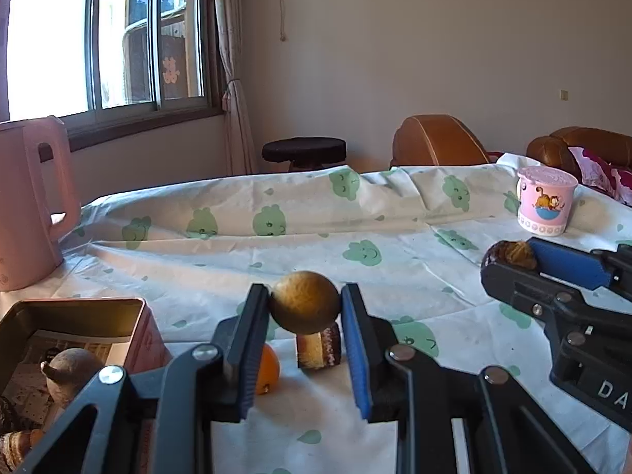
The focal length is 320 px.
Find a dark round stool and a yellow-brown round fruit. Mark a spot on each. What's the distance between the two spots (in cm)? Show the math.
Dark round stool: pixel (305, 152), depth ~ 204.0 cm
Yellow-brown round fruit: pixel (305, 303), depth ~ 10.8 cm
Difference in the image plane ~ 43.0 cm
Depth difference = 204.0 - 10.8 = 193.2 cm
Distance = sqrt(difference in the image plane**2 + depth difference**2) = sqrt(43.0**2 + 193.2**2) = 197.9 cm
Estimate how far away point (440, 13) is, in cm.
196.1
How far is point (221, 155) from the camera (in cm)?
230.1
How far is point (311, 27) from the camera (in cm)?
221.9
